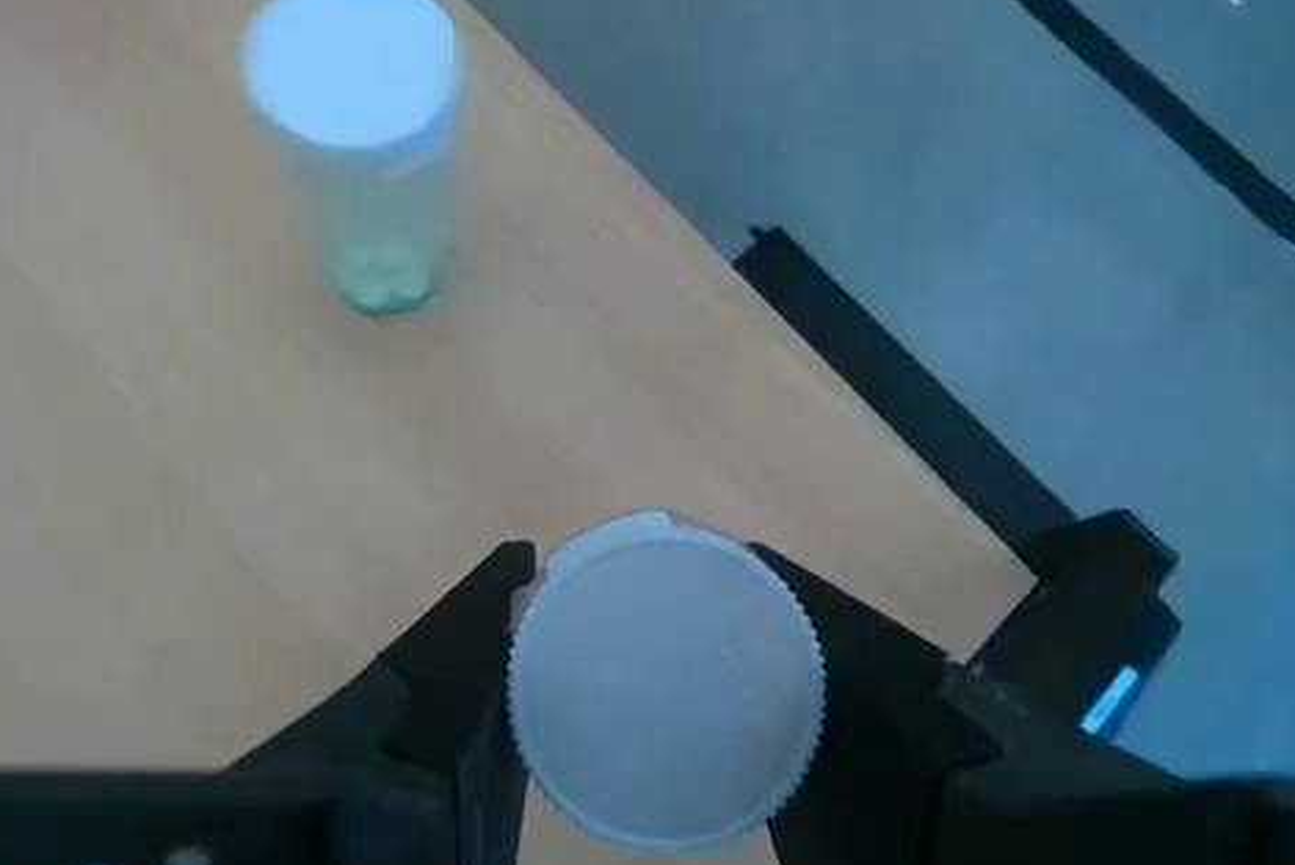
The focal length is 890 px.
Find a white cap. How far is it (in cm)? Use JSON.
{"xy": [354, 136], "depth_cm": 10.6}
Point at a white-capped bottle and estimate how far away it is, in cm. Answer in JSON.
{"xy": [661, 678], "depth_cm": 7.3}
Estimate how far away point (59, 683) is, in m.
0.145
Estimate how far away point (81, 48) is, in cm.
17.1
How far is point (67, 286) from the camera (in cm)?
16.0
